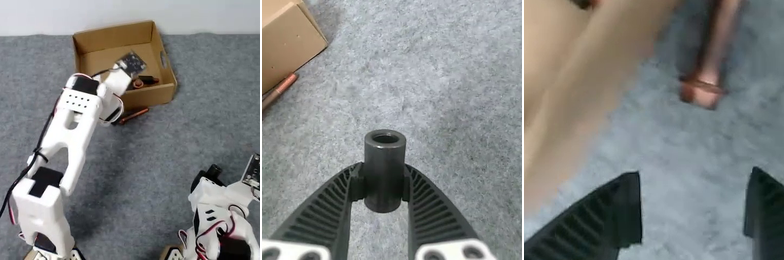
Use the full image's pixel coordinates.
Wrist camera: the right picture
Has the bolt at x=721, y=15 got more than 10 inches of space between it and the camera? no
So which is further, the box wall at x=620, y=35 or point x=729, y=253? point x=729, y=253
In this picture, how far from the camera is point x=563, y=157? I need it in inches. 6.7
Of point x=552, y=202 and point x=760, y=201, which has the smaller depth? point x=760, y=201
